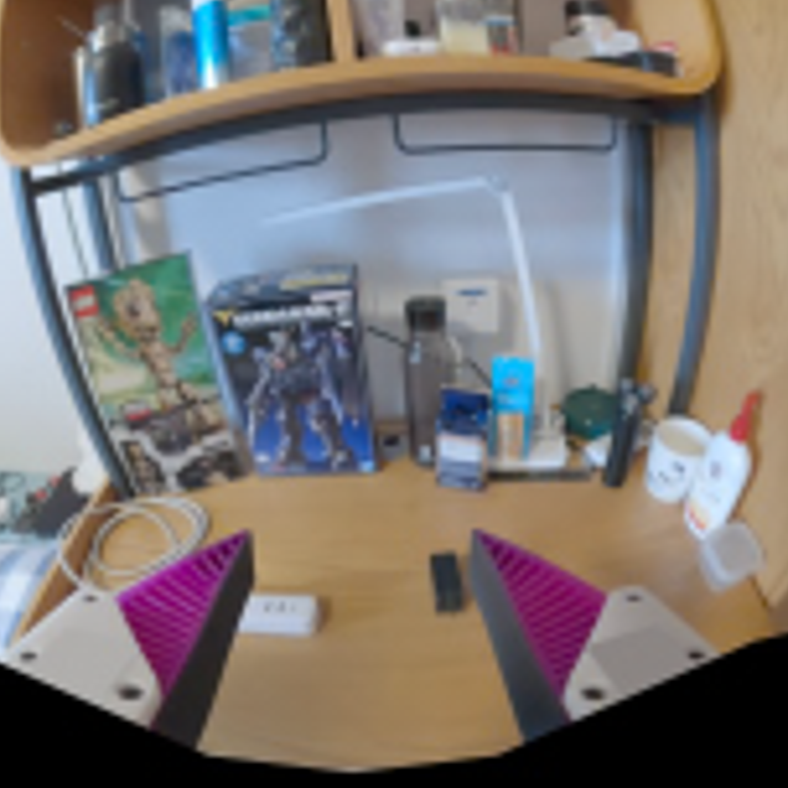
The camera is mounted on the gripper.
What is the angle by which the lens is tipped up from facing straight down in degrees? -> Around 59 deg
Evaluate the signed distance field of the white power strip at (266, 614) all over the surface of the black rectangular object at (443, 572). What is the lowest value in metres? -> Around 0.13 m
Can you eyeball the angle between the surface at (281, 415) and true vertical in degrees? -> Around 4 deg
